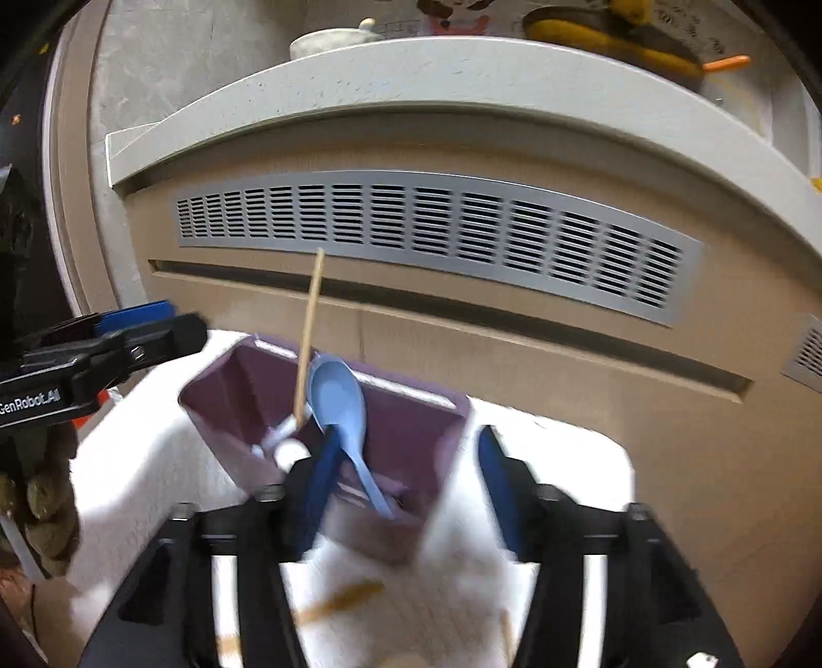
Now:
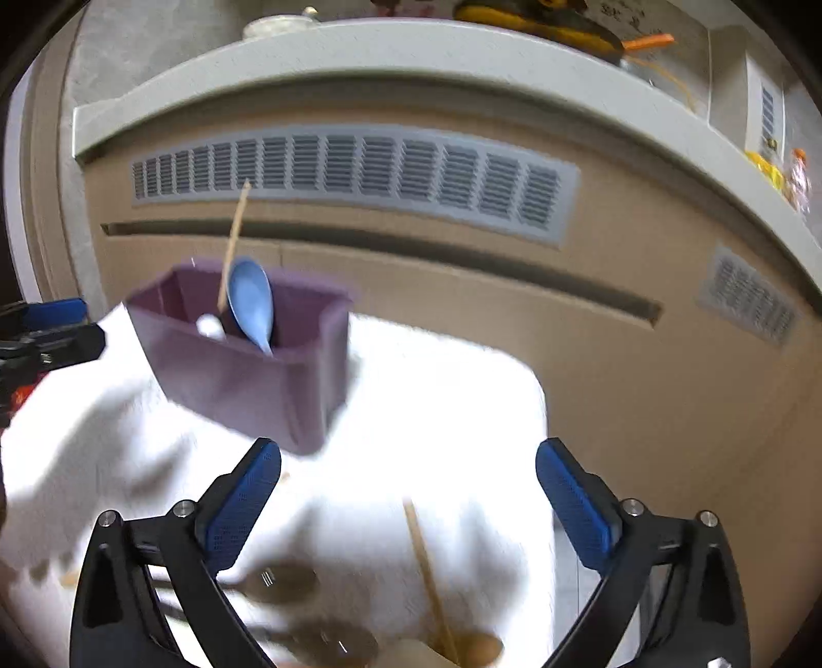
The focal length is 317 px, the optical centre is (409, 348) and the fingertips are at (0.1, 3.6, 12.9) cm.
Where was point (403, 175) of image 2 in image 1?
[509, 238]
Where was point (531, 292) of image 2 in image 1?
[637, 374]
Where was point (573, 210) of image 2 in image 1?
[689, 289]
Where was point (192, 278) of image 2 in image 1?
[259, 361]
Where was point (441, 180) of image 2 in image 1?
[554, 247]
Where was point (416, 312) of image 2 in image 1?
[513, 391]
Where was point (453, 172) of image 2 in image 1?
[569, 239]
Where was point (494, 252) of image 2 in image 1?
[606, 333]
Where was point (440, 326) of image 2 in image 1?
[537, 406]
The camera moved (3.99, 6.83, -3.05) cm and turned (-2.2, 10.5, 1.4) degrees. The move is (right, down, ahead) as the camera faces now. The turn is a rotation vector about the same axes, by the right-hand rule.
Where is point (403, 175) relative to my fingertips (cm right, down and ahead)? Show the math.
Same point in image 1: (509, 238)
Lens distortion: too large to triangulate
Depth: about 26.6 cm
Right of the camera: about -0.6 cm
Down from the camera: about -16.2 cm
From the fingertips = (right, down, depth) - fingertips = (-0.6, -16.2, 26.6) - (0.1, 3.6, 12.9) = (-0.7, -19.8, 13.7) cm
If I closed now, would that point be between the fingertips? no
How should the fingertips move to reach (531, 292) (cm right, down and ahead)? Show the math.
Same point in image 1: (637, 374)
Lens distortion: too large to triangulate
Depth: about 31.0 cm
Right of the camera: about 12.8 cm
Down from the camera: about -5.8 cm
From the fingertips = (right, down, depth) - fingertips = (12.8, -5.8, 31.0) - (0.1, 3.6, 12.9) = (12.7, -9.4, 18.1) cm
If I closed now, would that point be between the fingertips? no
